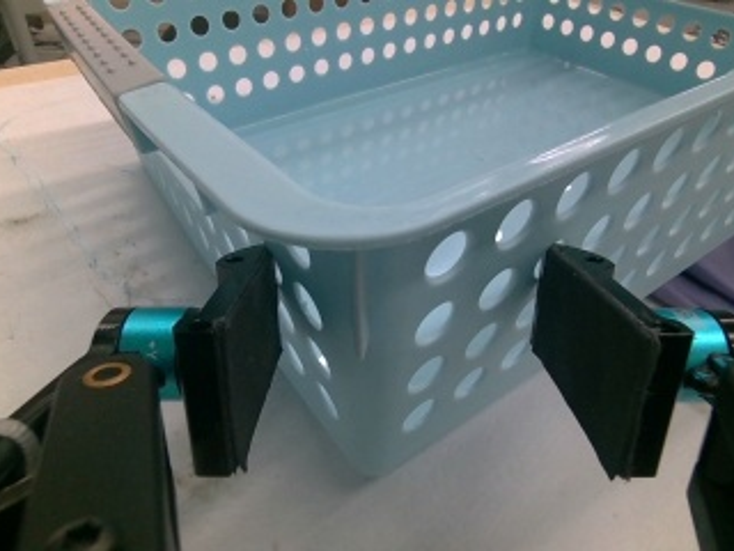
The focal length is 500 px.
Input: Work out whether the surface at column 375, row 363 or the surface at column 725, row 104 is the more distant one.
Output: surface at column 725, row 104
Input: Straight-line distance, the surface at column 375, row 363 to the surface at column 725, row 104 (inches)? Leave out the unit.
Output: 4.1
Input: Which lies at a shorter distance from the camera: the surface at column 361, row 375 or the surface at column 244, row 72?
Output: surface at column 361, row 375
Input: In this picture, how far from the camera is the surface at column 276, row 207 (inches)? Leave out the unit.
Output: 2.9
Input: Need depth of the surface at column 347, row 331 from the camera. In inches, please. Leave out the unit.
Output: 3.4
